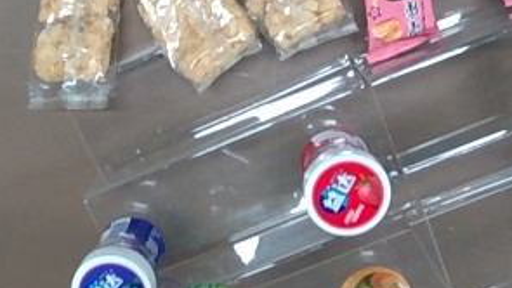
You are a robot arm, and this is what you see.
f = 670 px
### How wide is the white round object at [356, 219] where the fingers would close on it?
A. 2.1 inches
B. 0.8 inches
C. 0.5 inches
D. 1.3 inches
A

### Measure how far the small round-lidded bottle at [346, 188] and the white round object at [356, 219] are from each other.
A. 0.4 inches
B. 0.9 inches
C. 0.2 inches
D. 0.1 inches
B

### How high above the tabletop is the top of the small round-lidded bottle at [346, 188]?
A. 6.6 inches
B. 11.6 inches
A

